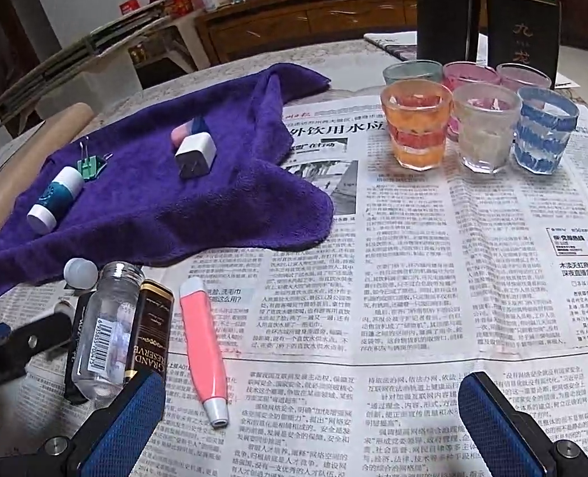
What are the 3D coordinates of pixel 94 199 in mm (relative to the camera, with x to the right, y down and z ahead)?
(-203, -44, 311)

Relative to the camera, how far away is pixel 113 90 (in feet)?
4.506

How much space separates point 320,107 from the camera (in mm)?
322

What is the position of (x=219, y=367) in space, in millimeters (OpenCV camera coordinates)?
(-36, 60, 152)

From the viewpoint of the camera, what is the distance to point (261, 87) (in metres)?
0.313

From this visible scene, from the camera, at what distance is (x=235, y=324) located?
0.176m

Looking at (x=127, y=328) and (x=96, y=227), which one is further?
(x=96, y=227)

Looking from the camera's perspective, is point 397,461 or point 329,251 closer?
point 397,461

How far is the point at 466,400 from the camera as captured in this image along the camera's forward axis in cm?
9.2

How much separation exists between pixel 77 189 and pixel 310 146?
0.837ft

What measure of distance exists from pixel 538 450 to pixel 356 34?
209.9 cm

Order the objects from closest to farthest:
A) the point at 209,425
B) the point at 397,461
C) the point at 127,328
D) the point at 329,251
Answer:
the point at 397,461 → the point at 209,425 → the point at 127,328 → the point at 329,251

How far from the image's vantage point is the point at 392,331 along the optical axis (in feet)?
0.499

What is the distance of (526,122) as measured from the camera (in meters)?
0.181

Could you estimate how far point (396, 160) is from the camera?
23.9cm

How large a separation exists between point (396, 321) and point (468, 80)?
0.180 metres

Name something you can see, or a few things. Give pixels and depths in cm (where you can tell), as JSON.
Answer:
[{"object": "dark box", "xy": [150, 332], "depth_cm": 16.7}, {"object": "purple towel", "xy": [149, 212], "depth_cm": 20.5}, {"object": "white charger", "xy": [195, 156], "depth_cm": 26.4}, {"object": "newspaper-covered table", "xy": [474, 284], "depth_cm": 15.6}, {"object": "clear bottle", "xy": [108, 332]}, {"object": "pink pen", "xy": [203, 343], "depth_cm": 16.0}]

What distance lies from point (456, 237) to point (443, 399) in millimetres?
92
